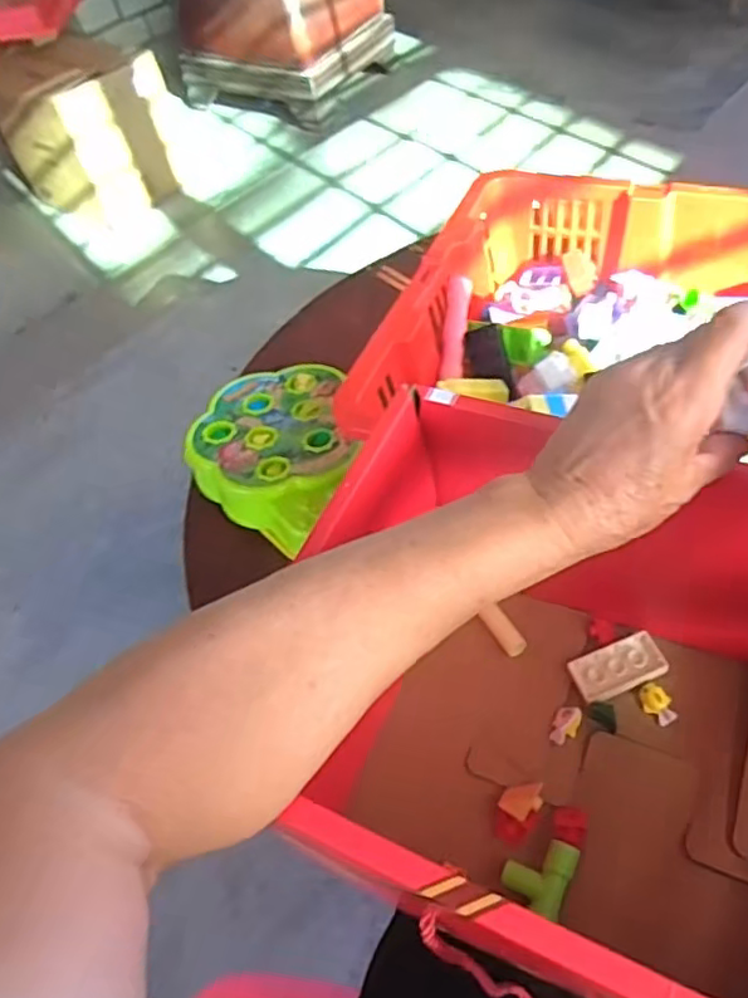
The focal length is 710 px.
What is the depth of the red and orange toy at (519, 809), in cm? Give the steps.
Endpoints: (516, 785), (516, 844)
Actual span ≈ 3.7 cm
Apparent span = 844 - 785 = 59 px
Distance = focal length * actual span / apparent span = 710 * 3.7 / 59 = 44.5 cm
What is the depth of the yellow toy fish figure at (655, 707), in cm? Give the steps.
Endpoints: (644, 684), (670, 724)
Actual span ≈ 3.3 cm
Apparent span = sqrt((670 - 644)^2 + (724 - 684)^2) = 48 px
Distance = focal length * actual span / apparent span = 710 * 3.3 / 48 = 48.8 cm
